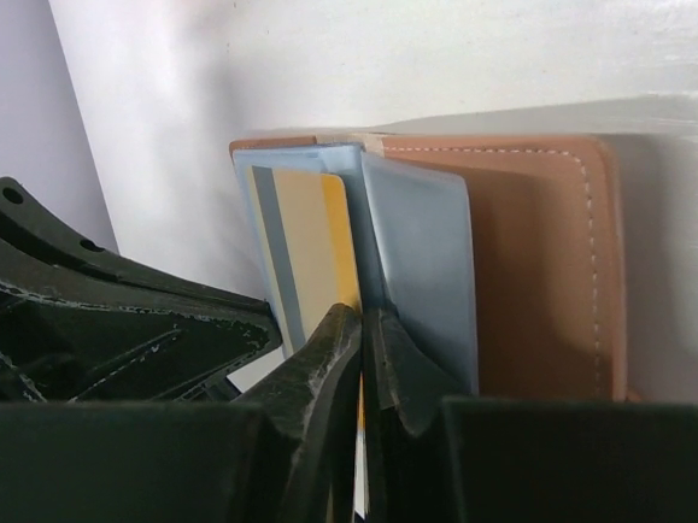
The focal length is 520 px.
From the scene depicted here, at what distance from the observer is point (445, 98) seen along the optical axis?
0.111 metres

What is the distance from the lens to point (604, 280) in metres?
0.083

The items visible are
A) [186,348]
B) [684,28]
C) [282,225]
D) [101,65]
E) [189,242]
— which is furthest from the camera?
[101,65]

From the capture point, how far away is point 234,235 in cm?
25.5

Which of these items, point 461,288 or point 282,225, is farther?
point 282,225

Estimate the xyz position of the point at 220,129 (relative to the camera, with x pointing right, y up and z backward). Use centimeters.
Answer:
(-5.6, 5.8, -23.0)

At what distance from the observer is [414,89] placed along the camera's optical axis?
0.119 m

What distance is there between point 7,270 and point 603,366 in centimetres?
17.8

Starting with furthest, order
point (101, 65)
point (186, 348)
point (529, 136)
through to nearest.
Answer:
point (101, 65) → point (186, 348) → point (529, 136)

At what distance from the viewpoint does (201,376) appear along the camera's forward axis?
19.9cm

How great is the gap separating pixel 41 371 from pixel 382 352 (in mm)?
139

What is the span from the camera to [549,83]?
8.9 centimetres

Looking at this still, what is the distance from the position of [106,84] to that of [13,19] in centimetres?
25.5

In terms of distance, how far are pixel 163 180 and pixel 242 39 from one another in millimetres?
181

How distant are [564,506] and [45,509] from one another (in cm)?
3.0

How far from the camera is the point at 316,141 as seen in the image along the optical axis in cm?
16.1

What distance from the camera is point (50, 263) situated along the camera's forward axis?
7.57 inches

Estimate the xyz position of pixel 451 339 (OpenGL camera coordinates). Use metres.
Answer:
(0.022, -0.017, -0.112)

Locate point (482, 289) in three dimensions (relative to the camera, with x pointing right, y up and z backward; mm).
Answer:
(28, -6, -106)

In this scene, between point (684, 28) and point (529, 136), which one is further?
point (529, 136)

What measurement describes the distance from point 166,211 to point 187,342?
0.191 metres

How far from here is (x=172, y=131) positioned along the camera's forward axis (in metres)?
0.292
